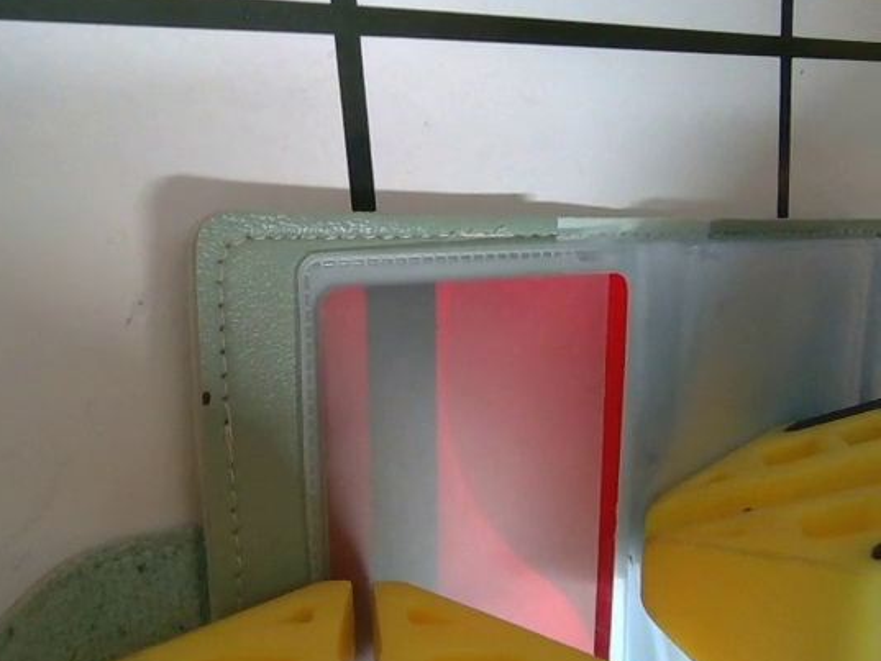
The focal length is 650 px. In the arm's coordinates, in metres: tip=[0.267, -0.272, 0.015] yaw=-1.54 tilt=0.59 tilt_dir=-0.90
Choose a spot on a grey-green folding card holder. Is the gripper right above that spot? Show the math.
Grey-green folding card holder: at (755, 322)
Spot straight below the gripper: (349, 599)
Gap right in the picture ≈ 0.089 m
Gap up in the picture ≈ 0.040 m
Picture right, in the arm's axes = (cos(yaw), sin(yaw)) = (cos(-1.54), sin(-1.54)) = (0.031, -1.000)
Picture up, in the arm's axes = (-sin(yaw), cos(yaw)) = (1.000, 0.031)
Move = gap right × picture right + gap up × picture up = 0.089 × (0.031, -1.000) + 0.040 × (1.000, 0.031) = (0.043, -0.088) m
Target = tip + move = (0.267, -0.272) + (0.043, -0.088) = (0.310, -0.360) m
Length of the move = √(0.043² + (-0.088)²) = 0.098 m
Lined up (within 0.02 m)? 0.098 ≥ 0.02, so no
